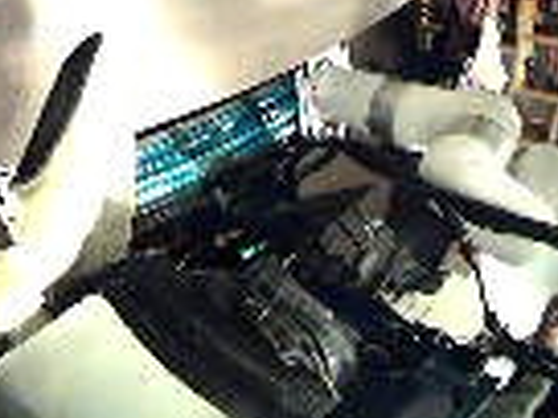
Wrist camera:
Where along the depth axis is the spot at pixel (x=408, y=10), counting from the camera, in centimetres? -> It's 194.2 cm away.
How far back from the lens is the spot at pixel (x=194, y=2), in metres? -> It's about 0.227 m away.
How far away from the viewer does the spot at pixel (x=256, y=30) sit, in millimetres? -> Approximately 290 mm.
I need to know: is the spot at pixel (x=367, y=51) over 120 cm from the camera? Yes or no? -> Yes
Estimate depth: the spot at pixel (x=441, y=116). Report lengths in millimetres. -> Its depth is about 391 mm.
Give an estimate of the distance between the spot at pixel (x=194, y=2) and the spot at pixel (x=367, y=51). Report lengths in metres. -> 1.845 m or so.
